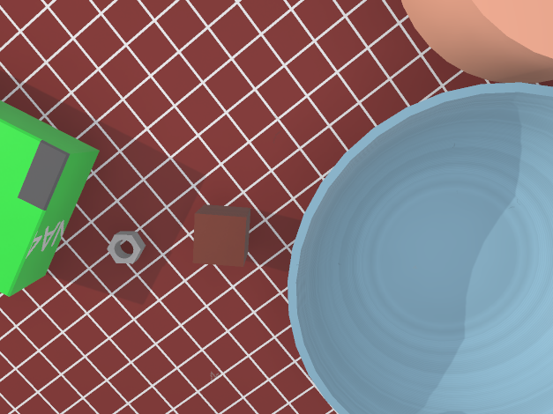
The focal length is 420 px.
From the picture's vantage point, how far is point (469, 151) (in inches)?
6.62

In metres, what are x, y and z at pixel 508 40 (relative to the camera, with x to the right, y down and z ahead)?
(0.070, -0.050, 0.128)

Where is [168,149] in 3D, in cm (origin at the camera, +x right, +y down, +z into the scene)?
(-4.6, -2.5, 18.3)

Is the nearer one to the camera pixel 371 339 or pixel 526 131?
pixel 526 131

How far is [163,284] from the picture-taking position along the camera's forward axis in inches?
7.63

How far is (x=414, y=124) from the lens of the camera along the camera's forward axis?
147 millimetres

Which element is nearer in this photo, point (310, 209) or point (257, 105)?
point (310, 209)

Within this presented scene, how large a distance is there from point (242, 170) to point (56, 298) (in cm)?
10.5

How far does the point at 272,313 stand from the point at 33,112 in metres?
0.136

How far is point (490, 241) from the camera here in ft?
0.599

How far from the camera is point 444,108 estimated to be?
14.2 cm

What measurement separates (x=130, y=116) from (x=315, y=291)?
10.6cm

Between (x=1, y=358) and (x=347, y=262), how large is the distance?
17.0 cm

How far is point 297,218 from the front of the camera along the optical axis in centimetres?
18.7

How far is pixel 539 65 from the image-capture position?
0.450 feet

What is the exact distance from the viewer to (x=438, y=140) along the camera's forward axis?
0.532ft
